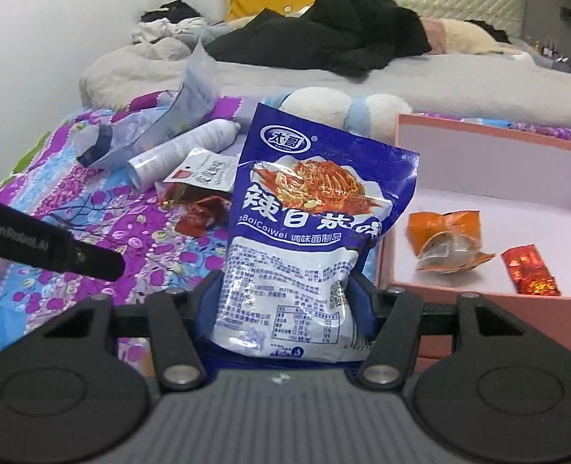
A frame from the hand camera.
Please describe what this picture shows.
A large blue and white packet is positioned between dark gripper jaws, in front of a purple and blue patterned fabric and a pink container holding smaller packets.
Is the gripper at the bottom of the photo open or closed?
The gripper is open, with its jaws apart on either side of an object.
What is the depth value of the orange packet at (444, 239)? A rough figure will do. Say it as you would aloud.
Three hundred fifty-eight millimetres.
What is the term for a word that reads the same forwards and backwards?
Such a word is called a palindrome.
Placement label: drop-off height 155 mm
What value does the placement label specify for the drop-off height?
The specified drop-off height is 155 mm.
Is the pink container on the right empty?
No, it is not empty.
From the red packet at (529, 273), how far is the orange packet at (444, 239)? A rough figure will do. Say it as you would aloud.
One hundred twenty-five millimetres.
